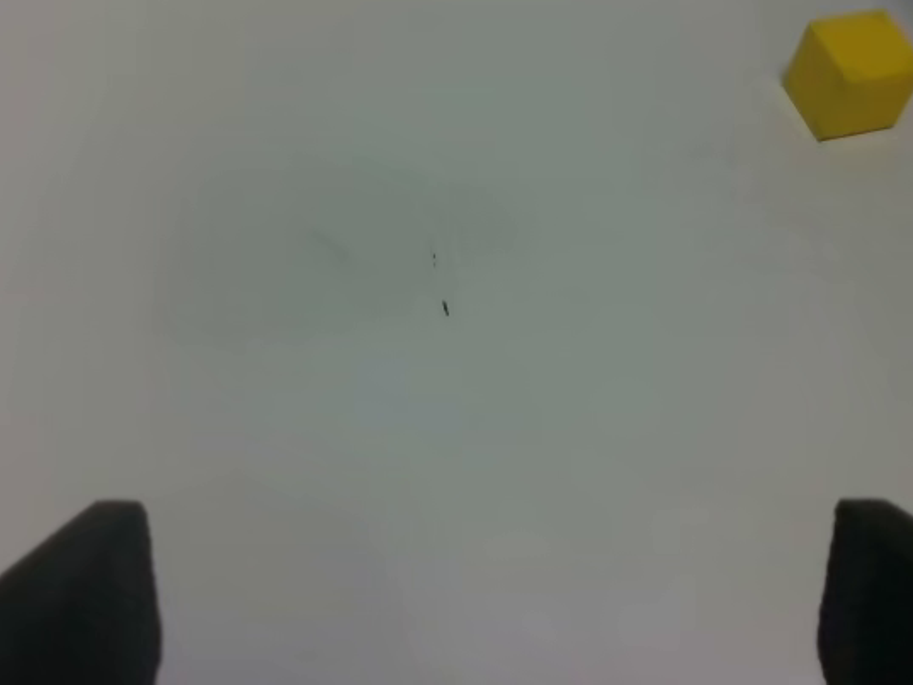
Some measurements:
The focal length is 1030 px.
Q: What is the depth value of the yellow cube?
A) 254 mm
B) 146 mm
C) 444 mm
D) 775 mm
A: C
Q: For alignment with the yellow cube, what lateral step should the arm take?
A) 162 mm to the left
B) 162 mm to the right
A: B
